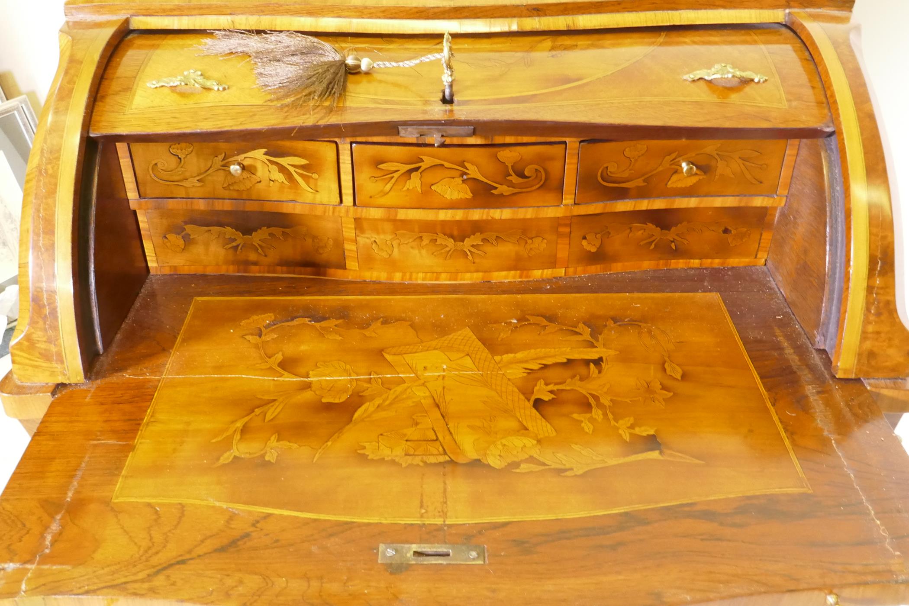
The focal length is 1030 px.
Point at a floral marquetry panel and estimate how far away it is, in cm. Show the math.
Pixel: (457, 408)
Edges: (146, 419), (768, 408)
Size in pixels = √((768 - 146)² + (419 - 408)²) = 622 px
True size ≈ 56.0 cm
Distance from the camera = focal length · true size / size in pixels = 1030 · 56.0 / 622 = 92.7 cm
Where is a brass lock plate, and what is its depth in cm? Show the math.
Pixel: (431, 553)
Edges: (379, 553), (485, 554)
Size in pixels = √((485 - 379)² + (554 - 553)²) = 106 px
True size ≈ 8.4 cm
Distance from the camera = focal length · true size / size in pixels = 1030 · 8.4 / 106 = 81.6 cm
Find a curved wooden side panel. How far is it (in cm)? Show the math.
Pixel: (56, 213)
Edges: (37, 381), (81, 24)
Size in pixels = √((81 - 37)² + (381 - 24)²) = 360 px
True size ≈ 32.2 cm
Distance from the camera = focal length · true size / size in pixels = 1030 · 32.2 / 360 = 92.1 cm
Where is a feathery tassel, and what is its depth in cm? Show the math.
Pixel: (309, 65)
Edges: (202, 52), (452, 79)
Size in pixels = √((452 - 202)² + (79 - 52)²) = 251 px
True size ≈ 23.3 cm
Distance from the camera = focal length · true size / size in pixels = 1030 · 23.3 / 251 = 95.6 cm
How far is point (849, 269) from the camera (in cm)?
93.1
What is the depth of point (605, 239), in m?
1.062
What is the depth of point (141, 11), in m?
0.996
